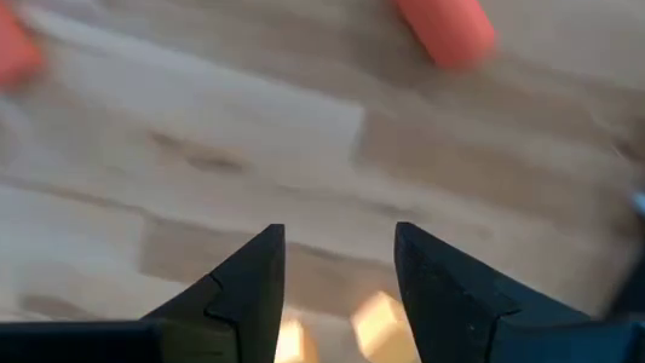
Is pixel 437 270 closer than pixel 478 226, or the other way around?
pixel 437 270

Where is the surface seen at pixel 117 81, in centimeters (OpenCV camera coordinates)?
(-10.4, -5.1, 19.5)

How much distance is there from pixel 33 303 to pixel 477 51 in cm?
28.8

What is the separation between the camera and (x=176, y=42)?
0.627 feet

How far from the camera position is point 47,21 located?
0.598 ft

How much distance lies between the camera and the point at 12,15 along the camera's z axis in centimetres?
17.8

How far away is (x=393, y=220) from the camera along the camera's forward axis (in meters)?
0.235

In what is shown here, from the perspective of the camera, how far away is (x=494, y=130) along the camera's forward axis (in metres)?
0.222

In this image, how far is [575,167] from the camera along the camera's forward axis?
0.767ft

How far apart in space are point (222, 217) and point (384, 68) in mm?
122

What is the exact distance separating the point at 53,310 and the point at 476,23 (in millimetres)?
287

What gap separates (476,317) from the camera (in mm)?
66

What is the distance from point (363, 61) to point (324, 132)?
42 millimetres

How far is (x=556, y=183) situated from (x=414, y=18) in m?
0.132

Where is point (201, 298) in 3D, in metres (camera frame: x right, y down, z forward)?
(-0.020, 0.019, 0.065)

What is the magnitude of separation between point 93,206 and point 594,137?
0.943 ft

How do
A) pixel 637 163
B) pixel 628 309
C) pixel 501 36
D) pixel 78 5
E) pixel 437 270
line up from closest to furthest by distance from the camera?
pixel 437 270, pixel 78 5, pixel 501 36, pixel 637 163, pixel 628 309

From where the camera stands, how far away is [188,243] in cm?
22.8

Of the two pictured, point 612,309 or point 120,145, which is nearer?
point 120,145

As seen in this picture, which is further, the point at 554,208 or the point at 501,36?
the point at 554,208

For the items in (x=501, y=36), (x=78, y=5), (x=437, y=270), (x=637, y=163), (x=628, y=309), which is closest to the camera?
(x=437, y=270)

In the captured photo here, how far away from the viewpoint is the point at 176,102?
20.1 cm

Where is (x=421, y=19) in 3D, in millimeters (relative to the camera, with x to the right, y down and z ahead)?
(47, -77, 187)
